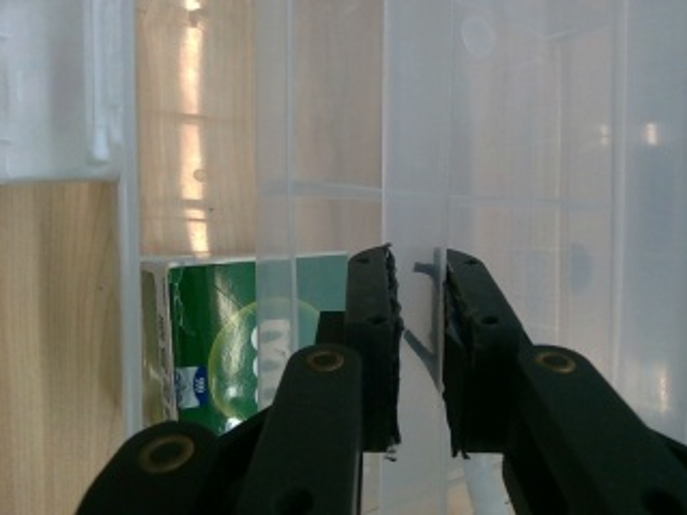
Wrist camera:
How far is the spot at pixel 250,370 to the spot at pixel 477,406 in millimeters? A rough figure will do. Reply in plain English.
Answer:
121 millimetres or so.
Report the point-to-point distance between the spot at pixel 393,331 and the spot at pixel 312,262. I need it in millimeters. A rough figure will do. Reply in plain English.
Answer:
Looks like 112 millimetres.
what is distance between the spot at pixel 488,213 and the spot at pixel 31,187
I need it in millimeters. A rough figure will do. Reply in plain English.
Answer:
Around 196 millimetres.
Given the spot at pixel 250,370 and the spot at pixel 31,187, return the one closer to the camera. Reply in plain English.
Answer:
The spot at pixel 250,370.
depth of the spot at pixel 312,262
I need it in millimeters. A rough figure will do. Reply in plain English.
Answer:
Roughly 191 millimetres.
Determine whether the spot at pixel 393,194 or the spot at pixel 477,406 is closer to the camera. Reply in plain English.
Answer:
Looks like the spot at pixel 477,406.
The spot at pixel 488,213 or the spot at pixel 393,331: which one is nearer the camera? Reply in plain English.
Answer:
That would be the spot at pixel 393,331.
